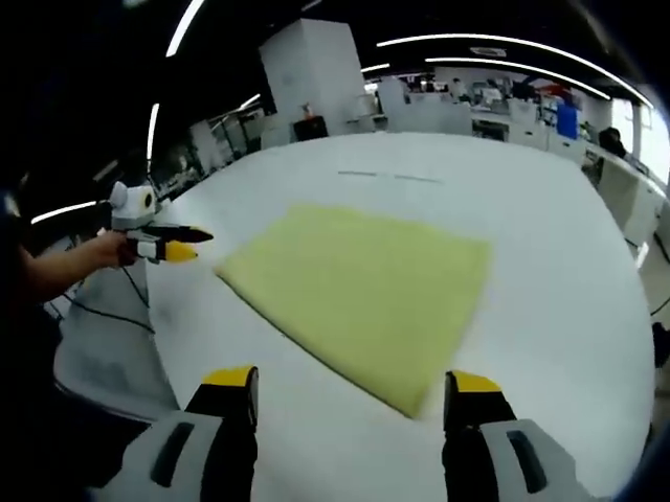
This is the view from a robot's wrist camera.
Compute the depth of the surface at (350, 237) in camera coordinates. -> 31.8 cm
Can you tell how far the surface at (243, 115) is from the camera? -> 419.8 cm
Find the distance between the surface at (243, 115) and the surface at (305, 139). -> 347.5 cm
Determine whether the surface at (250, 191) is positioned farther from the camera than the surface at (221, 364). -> yep
